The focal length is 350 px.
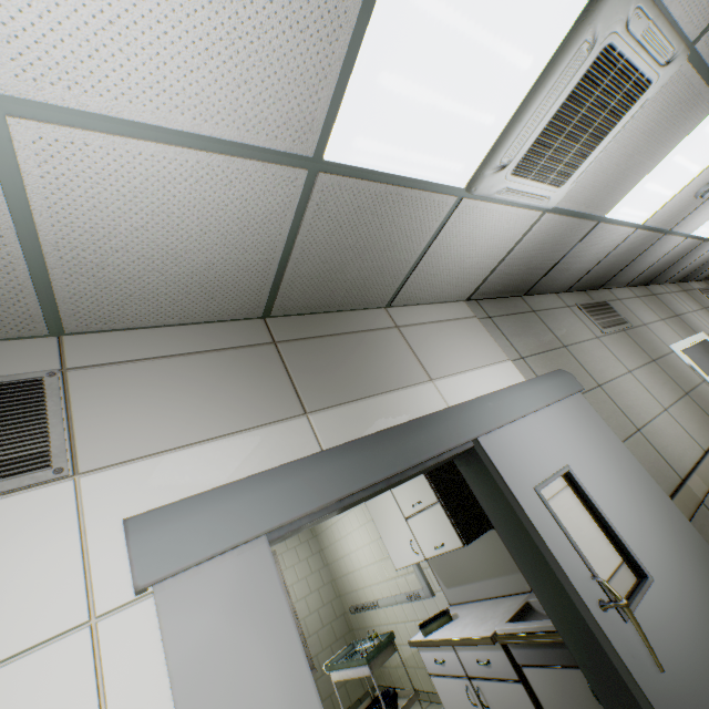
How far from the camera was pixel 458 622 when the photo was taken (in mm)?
3232

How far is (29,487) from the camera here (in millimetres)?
1282

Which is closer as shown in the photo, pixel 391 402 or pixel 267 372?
pixel 267 372

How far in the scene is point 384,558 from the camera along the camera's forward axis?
185 inches

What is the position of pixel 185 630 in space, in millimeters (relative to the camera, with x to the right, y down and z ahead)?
(-552, 903, 1158)

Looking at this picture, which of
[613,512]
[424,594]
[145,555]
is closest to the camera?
[145,555]

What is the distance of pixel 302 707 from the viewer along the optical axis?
1.16 metres

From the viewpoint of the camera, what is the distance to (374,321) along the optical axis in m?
2.65

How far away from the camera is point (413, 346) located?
8.72 ft

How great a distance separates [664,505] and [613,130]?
259cm

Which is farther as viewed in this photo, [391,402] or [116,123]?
[391,402]

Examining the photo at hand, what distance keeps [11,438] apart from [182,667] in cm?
103

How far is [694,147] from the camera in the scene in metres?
2.92

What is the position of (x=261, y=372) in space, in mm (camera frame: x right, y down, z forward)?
(-516, 102, 1978)

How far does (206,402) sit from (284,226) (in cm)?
94

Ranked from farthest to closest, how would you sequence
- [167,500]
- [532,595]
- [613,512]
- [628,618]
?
[532,595]
[613,512]
[628,618]
[167,500]

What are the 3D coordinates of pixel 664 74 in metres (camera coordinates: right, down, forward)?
(1.71, -1.54, 1.95)

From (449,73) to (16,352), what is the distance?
2178 mm

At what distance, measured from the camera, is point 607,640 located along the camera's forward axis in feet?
5.77

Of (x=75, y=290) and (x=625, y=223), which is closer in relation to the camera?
(x=75, y=290)

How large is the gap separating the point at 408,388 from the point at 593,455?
150cm

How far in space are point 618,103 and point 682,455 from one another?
310cm

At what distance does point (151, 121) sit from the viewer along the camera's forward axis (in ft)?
3.72
